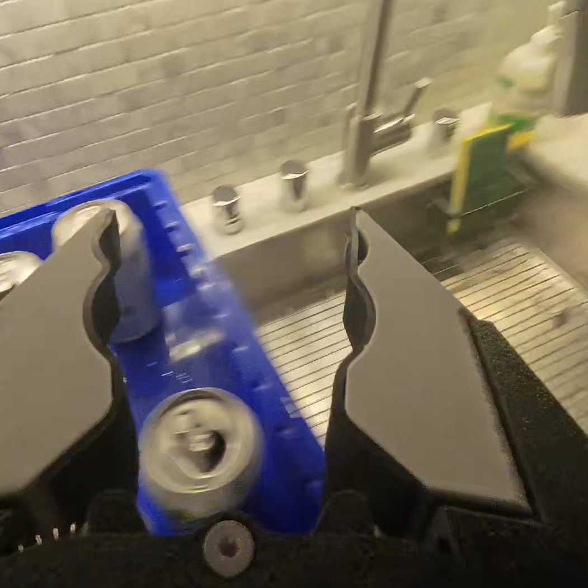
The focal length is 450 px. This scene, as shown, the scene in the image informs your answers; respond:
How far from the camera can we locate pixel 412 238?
810 millimetres

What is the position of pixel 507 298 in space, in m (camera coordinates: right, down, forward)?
(0.342, -0.002, 0.789)

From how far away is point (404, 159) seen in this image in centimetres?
72.6

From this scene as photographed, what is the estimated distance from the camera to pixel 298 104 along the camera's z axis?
0.624 m

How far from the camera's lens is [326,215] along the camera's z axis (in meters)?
0.648

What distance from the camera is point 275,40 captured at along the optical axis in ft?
1.758

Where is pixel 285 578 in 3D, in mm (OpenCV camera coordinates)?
(-1, 31, 52)

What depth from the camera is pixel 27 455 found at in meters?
0.064

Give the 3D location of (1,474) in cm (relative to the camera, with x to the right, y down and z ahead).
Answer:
(-4.1, 2.5, 6.1)

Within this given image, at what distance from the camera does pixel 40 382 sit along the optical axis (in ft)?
0.241

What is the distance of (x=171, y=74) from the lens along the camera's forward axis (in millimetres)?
502

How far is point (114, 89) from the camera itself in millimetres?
480
